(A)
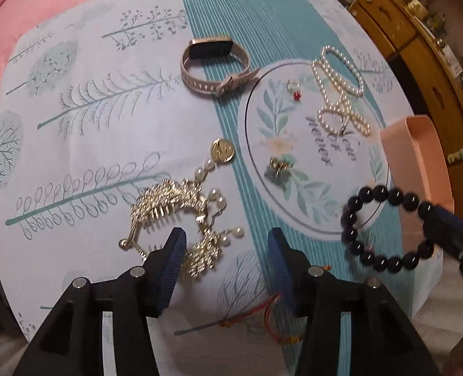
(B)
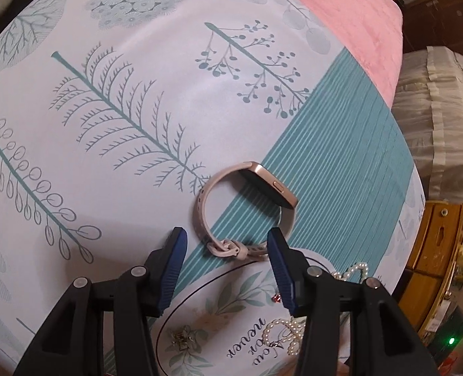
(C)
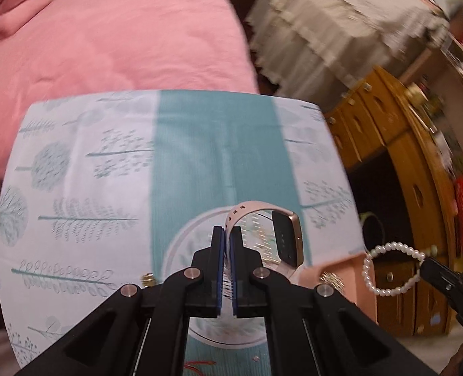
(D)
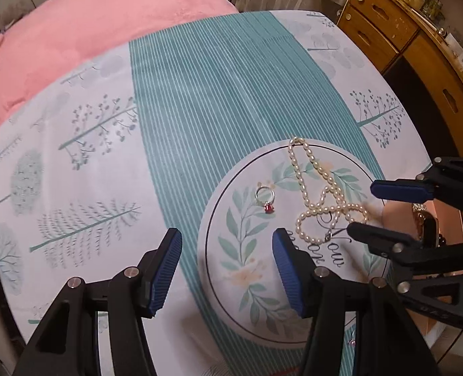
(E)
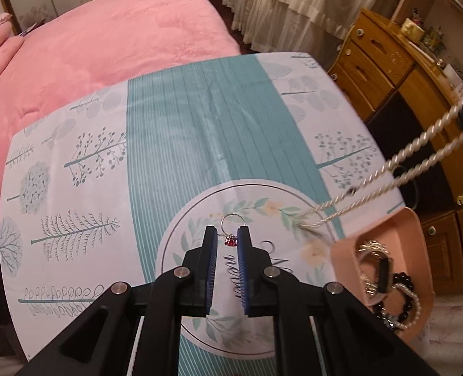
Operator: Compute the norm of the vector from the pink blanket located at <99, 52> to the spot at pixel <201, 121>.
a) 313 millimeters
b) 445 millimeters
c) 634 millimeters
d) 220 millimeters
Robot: c)
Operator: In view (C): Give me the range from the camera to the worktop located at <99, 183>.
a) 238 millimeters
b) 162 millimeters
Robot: a)
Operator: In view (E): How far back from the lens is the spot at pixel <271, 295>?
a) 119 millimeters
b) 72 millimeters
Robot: b)
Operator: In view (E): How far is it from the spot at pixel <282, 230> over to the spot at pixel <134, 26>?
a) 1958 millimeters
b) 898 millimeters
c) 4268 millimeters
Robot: b)
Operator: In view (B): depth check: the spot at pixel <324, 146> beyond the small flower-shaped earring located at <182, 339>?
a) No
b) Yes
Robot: b)
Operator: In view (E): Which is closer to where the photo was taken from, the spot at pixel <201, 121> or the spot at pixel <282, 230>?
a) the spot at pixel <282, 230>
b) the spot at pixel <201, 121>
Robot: a)
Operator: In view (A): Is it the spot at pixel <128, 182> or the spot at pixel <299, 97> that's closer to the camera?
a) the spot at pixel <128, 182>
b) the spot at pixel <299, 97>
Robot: a)
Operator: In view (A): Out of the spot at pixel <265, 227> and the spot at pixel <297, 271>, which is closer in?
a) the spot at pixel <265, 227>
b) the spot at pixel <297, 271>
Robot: b)
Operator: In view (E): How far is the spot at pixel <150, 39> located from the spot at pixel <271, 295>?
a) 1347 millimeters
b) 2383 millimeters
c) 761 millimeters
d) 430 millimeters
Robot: c)
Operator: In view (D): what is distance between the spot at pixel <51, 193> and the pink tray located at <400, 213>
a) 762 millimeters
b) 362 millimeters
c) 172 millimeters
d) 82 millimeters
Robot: b)
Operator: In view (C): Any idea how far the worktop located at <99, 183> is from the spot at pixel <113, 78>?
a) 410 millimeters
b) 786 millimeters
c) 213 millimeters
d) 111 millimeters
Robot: a)
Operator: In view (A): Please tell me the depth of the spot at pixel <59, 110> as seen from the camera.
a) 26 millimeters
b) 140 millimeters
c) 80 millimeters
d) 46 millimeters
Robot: b)
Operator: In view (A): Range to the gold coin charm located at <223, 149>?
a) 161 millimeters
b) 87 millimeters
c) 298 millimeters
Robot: a)
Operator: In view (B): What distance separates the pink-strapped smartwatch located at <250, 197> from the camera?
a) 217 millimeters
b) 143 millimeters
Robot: b)
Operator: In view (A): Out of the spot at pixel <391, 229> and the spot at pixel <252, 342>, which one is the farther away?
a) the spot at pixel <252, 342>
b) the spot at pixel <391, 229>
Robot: b)
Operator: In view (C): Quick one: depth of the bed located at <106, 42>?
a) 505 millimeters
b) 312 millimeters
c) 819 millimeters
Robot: a)
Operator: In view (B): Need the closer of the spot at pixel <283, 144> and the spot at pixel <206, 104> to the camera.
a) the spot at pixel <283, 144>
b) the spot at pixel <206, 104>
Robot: b)
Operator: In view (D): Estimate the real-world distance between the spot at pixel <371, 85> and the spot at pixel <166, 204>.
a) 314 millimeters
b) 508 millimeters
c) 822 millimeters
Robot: a)
